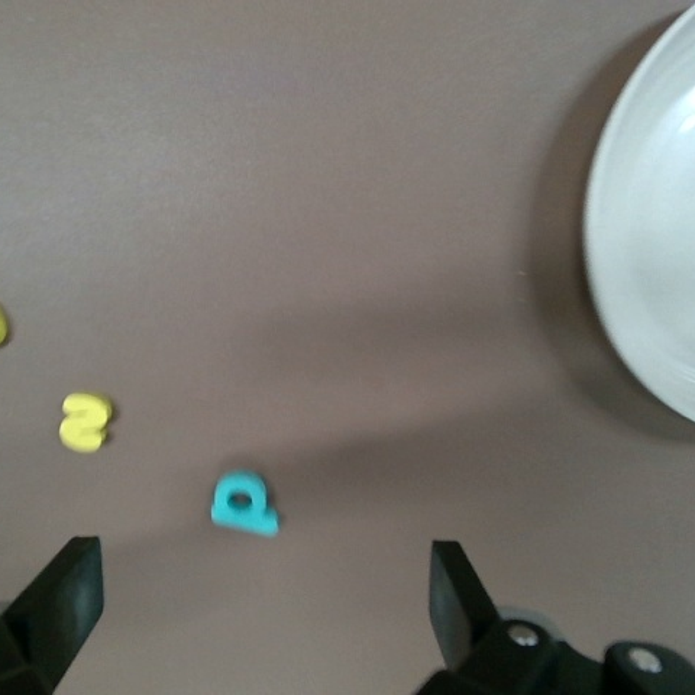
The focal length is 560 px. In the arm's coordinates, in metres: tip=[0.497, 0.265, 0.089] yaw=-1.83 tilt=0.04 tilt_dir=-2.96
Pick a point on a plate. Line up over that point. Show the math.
Plate: at (675, 216)
Where the gripper would land: (278, 446)
Offset right in the picture ~ 0.174 m
Offset up in the picture ~ 0.103 m
Picture right, in the arm's axes = (cos(yaw), sin(yaw)) = (cos(-1.83), sin(-1.83)) = (-0.256, -0.967)
Picture up, in the arm's axes = (-sin(yaw), cos(yaw)) = (0.967, -0.256)
Move = offset right * picture right + offset up * picture up = 0.174 * (-0.256, -0.967) + 0.103 * (0.967, -0.256) = (0.055, -0.195) m
New position = tip + move = (0.497, 0.265) + (0.055, -0.195) = (0.552, 0.070) m
Distance to move = sqrt(0.055**2 + (-0.195)**2) = 0.203 m
Lined up to begin with (within 0.02 m)? 0.203 >= 0.02, so no
